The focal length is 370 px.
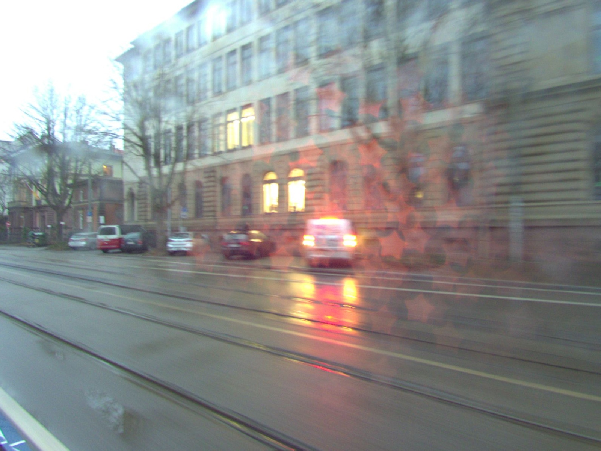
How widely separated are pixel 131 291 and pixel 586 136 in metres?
17.3

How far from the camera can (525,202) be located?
16.1 m

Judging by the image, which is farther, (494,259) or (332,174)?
(332,174)

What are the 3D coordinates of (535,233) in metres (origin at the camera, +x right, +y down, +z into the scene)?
(9.70, 0.31, 15.93)

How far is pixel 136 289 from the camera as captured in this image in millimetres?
10362

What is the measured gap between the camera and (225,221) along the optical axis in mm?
27967

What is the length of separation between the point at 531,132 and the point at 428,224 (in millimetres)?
5728

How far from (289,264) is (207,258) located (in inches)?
316

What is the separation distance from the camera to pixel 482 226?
17.2m

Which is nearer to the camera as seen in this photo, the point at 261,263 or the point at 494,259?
the point at 494,259

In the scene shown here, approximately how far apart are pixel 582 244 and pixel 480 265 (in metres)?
3.61

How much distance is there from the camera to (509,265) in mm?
16194

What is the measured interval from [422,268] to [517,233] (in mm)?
5506

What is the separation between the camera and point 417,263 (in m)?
13.2

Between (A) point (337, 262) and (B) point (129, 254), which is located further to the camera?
(B) point (129, 254)

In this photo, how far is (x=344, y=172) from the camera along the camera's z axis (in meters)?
25.9

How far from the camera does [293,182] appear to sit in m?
24.6

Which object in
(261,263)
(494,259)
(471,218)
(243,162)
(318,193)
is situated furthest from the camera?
(243,162)

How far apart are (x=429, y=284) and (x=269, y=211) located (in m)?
15.7

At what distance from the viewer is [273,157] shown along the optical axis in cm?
2522

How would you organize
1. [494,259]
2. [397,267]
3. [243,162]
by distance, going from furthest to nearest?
[243,162] → [494,259] → [397,267]

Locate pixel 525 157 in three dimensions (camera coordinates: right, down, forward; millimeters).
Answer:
(9447, -2786, 16206)

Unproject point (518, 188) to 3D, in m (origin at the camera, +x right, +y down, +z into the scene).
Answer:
(9.05, -1.50, 16.01)
